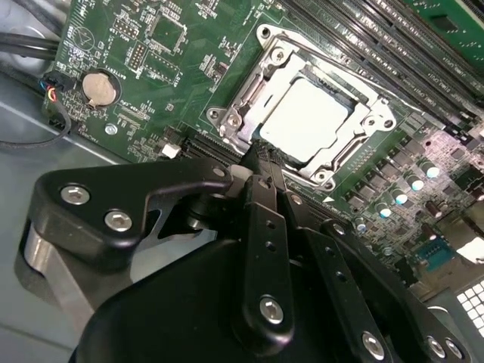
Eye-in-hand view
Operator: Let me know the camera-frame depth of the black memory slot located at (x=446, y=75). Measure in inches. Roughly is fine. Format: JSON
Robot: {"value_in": 7}
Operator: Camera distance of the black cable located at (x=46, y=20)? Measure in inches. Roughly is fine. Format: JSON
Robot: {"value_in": 7}
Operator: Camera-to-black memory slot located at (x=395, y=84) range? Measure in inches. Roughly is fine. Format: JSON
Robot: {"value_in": 7}
